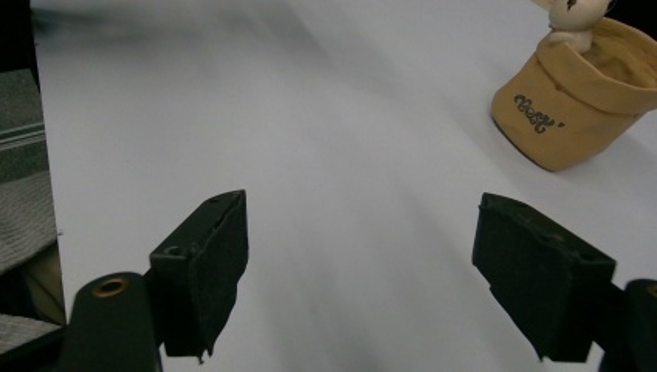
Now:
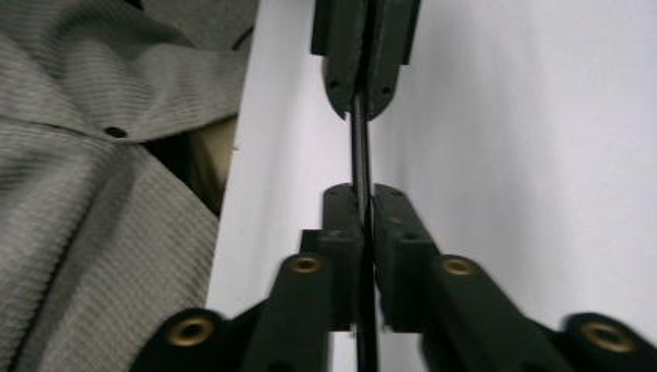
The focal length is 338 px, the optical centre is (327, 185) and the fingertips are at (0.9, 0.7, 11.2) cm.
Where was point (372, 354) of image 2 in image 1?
[213, 268]
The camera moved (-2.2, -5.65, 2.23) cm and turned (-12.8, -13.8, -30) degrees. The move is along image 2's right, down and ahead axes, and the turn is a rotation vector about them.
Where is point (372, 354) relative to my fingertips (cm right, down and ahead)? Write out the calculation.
Same point in image 1: (213, 268)
Lens distortion: small
Corrected for the turn = (213, 268) rotated by (12.8, 13.8, 30) degrees = (291, 148)
Shift in y = 148 - 354 = -206 px
Pixels from centre = 148 - 185 = -37 px
Depth = (focal length * move down - pixels from centre * move ahead) / shift = (338 * (-5.65) - (-37) * 2.23) / (-206) = (-1909.7 - (-82.51)) / (-206) = -1827.19 / (-206) = 8.9 cm
Right of the camera = (x - centre x) * depth / focal length = (372 - 327) * 8.9 / 338 = 1.2 cm
Down from the camera = (y - centre y) * depth / focal length = (354 - 185) * 8.9 / 338 = 4.5 cm
Offset = (right, down, depth) - fingertips = (1.2, 4.5, 8.9) - (0.9, 0.7, 11.2) = (0.3, 3.8, -2.3) cm
If I closed now, would that point be between the fingertips? no
